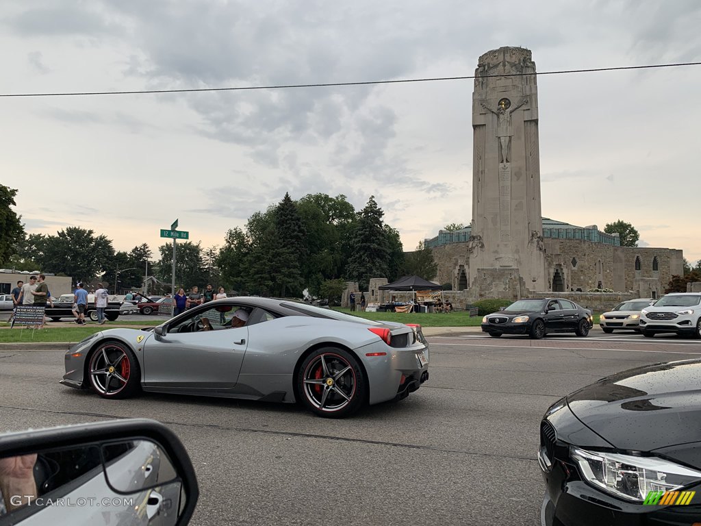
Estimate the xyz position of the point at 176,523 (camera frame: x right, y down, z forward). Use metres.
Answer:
(-0.47, 0.70, 1.55)

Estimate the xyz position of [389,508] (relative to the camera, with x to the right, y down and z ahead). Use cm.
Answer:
(26, 162, 379)

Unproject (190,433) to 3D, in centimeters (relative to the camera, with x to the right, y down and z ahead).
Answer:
(-158, 169, 568)

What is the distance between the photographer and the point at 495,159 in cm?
4853

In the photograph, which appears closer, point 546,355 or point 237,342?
point 237,342

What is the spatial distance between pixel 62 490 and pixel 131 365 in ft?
20.6

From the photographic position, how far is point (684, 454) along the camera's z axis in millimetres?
2252

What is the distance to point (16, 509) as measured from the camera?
1212mm

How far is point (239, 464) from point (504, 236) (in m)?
45.4

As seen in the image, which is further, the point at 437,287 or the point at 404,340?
the point at 437,287

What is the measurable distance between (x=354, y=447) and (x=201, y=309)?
292cm

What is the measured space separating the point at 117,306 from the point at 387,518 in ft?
92.2

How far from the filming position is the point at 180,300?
2012cm

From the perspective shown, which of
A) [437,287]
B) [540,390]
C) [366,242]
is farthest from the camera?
[366,242]

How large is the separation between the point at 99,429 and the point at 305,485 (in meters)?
3.01

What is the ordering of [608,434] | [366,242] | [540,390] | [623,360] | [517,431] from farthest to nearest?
1. [366,242]
2. [623,360]
3. [540,390]
4. [517,431]
5. [608,434]

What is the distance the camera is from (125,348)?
7.27m

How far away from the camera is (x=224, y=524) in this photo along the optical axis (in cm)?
348

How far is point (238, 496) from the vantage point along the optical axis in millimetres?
3977

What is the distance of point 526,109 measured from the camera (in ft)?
157

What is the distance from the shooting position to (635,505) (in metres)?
2.15

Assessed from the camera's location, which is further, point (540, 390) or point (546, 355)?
point (546, 355)

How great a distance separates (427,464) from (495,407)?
9.20 ft
